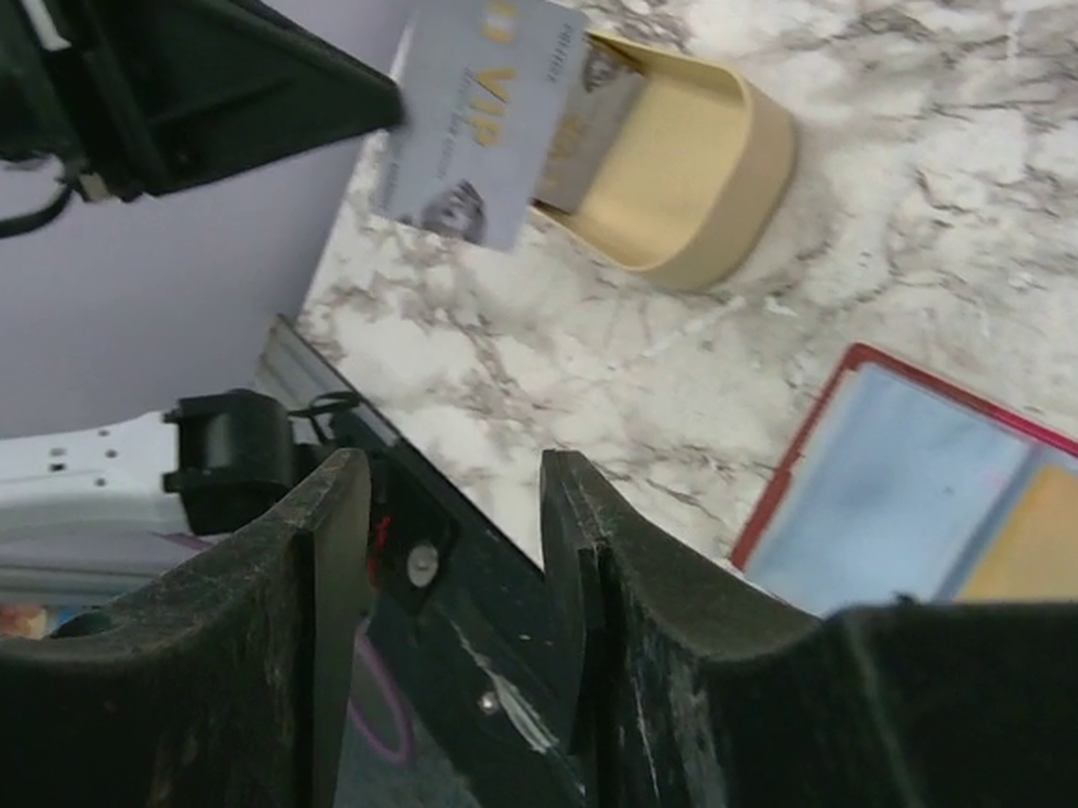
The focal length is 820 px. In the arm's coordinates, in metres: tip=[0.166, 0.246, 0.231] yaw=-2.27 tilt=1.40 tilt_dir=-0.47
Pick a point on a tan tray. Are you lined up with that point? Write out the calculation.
Tan tray: at (666, 175)
Spot straight below the gripper: (953, 569)
Gap right in the picture ≈ -0.101 m
Gap up in the picture ≈ 0.220 m
Picture right, in the arm's axes = (cos(yaw), sin(yaw)) = (cos(-2.27), sin(-2.27)) = (-0.644, -0.765)
Picture up, in the arm's axes = (-sin(yaw), cos(yaw)) = (0.765, -0.644)
Move = gap right × picture right + gap up × picture up = -0.101 × (-0.644, -0.765) + 0.220 × (0.765, -0.644) = (0.233, -0.064) m
New position = tip + move = (0.166, 0.246) + (0.233, -0.064) = (0.399, 0.182) m
Distance to move = √(0.233² + (-0.064)²) = 0.242 m
Lined up (within 0.02 m)? 0.242 ≥ 0.02, so no
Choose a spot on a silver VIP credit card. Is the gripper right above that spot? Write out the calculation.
Silver VIP credit card: at (490, 66)
Spot straight below the gripper: (953, 569)
Gap right in the picture ≈ -0.038 m
Gap up in the picture ≈ 0.147 m
Picture right, in the arm's axes = (cos(yaw), sin(yaw)) = (cos(-2.27), sin(-2.27)) = (-0.644, -0.765)
Picture up, in the arm's axes = (-sin(yaw), cos(yaw)) = (0.765, -0.644)
Move = gap right × picture right + gap up × picture up = -0.038 × (-0.644, -0.765) + 0.147 × (0.765, -0.644) = (0.137, -0.066) m
New position = tip + move = (0.166, 0.246) + (0.137, -0.066) = (0.303, 0.180) m
Distance to move = √(0.137² + (-0.066)²) = 0.152 m
Lined up (within 0.02 m)? 0.152 ≥ 0.02, so no
